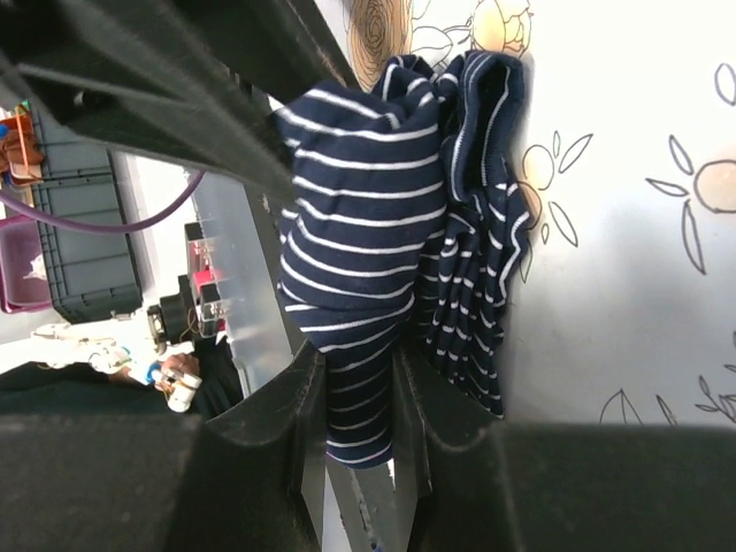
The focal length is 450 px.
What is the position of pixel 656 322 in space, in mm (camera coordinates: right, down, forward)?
(53, 8, 82)

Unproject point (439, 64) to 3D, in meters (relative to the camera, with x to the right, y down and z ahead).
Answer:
(0.019, -0.058, 0.120)

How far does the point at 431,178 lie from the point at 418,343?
0.05 metres

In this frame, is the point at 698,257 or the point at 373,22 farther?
the point at 373,22

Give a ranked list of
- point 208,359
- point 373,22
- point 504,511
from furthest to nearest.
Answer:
point 208,359
point 373,22
point 504,511

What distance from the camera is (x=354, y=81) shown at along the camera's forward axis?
0.396 ft

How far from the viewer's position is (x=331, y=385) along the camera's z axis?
97mm

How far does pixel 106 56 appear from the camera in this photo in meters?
0.11

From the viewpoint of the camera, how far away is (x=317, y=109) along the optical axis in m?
0.10

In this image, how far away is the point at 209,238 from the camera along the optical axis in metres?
0.67

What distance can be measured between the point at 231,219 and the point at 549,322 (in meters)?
0.40

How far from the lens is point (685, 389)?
0.08m

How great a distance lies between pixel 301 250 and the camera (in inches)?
4.38

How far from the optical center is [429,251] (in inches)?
4.51

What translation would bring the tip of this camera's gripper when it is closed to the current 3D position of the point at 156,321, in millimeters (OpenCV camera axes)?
(-455, 68, 821)

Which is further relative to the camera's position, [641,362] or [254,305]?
[254,305]

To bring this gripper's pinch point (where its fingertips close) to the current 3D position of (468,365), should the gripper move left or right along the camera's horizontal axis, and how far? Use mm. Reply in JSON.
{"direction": "right", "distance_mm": 30}

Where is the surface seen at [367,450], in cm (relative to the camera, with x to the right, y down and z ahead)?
(0.0, 4.9, 13.0)

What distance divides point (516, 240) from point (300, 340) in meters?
0.23

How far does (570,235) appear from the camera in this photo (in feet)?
0.31

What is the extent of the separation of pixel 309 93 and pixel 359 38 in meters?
0.07

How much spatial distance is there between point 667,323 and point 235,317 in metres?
0.57

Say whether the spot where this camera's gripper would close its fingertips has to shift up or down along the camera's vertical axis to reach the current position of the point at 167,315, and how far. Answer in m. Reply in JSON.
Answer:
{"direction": "down", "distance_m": 0.056}

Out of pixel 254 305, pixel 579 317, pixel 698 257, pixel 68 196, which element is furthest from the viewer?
pixel 68 196

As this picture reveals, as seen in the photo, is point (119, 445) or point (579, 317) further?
point (579, 317)

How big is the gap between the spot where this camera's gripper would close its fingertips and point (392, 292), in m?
0.04

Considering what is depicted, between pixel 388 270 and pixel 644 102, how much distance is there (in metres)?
0.06
